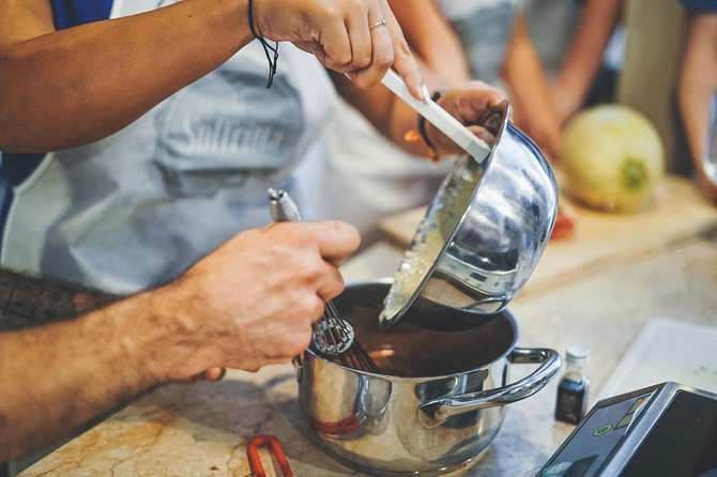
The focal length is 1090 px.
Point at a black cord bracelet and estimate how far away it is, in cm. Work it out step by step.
Position in the image: (423, 121)
Opposite edges: (424, 141), (437, 90)
Size in pixels = √((437 − 424)² + (141 − 90)²) = 53 px
Physical size ≈ 5.7 cm
Distance = focal length × physical size ÷ size in pixels = 1090 × 5.7 ÷ 53 = 117.2 cm
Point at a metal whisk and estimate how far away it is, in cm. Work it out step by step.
Position in the image: (331, 321)
Opposite edges: (271, 188), (354, 368)
Size in pixels = √((354 − 271)² + (368 − 188)²) = 198 px
Physical size ≈ 18.1 cm
Distance = focal length × physical size ÷ size in pixels = 1090 × 18.1 ÷ 198 = 99.6 cm
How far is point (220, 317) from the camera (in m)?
0.894
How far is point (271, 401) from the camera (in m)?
1.104
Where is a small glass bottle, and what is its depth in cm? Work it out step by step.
Position in the image: (573, 386)
Opposite edges: (568, 421), (578, 345)
Size in pixels = √((578 − 568)² + (421 − 345)²) = 77 px
Physical size ≈ 7.4 cm
Distance = focal length × physical size ÷ size in pixels = 1090 × 7.4 ÷ 77 = 104.8 cm
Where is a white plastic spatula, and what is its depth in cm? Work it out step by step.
Position in the image: (439, 118)
Opposite edges: (384, 75), (487, 156)
Size in pixels = √((487 − 384)² + (156 − 75)²) = 131 px
Physical size ≈ 12.1 cm
Distance = focal length × physical size ÷ size in pixels = 1090 × 12.1 ÷ 131 = 100.7 cm
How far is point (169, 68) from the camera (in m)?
0.987
